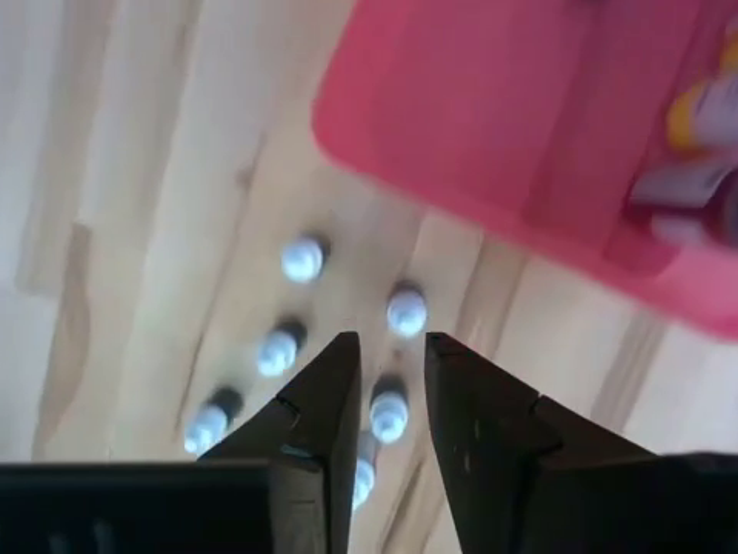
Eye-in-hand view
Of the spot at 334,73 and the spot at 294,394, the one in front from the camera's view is the spot at 294,394.
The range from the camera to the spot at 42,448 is 28.9 centimeters.
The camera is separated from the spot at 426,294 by 25.6 centimeters.
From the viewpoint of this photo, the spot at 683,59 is 22.7 centimeters away.
